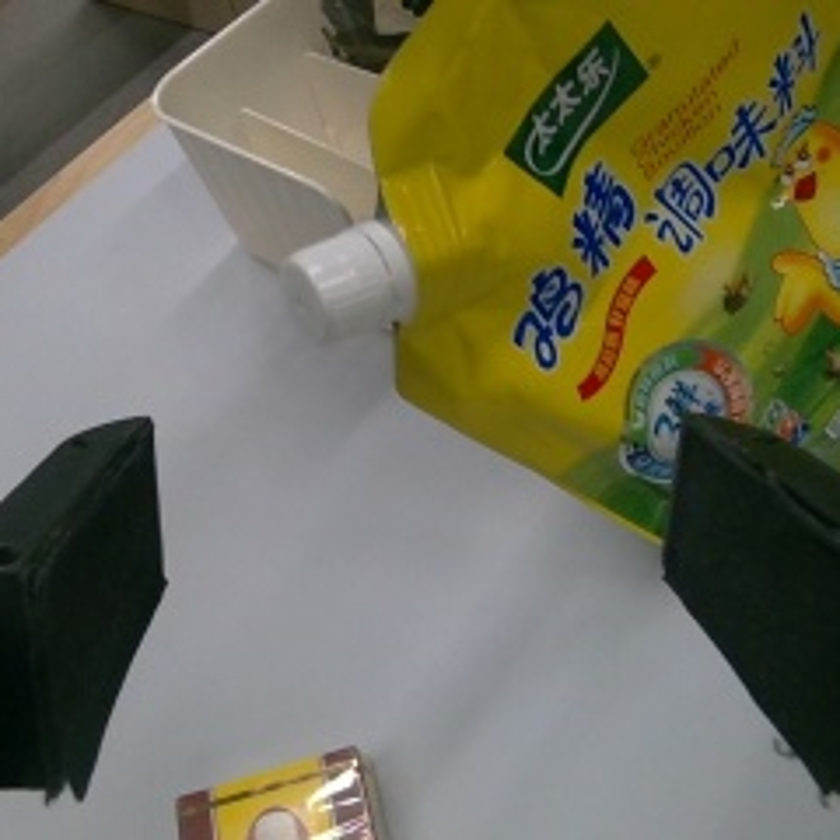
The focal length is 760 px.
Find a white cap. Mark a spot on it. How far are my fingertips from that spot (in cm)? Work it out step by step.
Where the fingertips would meet: pixel (401, 470), depth ≈ 11.4 cm
White cap: pixel (348, 274), depth ≈ 14.3 cm
Ahead = object depth − fingertip depth = 14.3 − 11.4 = 2.9 cm
Right of the fingertips ≈ -0.8 cm
Down from the fingertips ≈ -3.5 cm
Distance = √(ahead² + right² + down²) = √(2.9² + (-0.8)² + (-3.5)²) = 4.6 cm
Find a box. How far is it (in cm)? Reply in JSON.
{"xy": [260, 103], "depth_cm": 36.3}
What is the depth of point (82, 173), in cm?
49.8
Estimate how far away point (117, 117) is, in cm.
160.3
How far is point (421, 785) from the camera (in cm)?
24.0
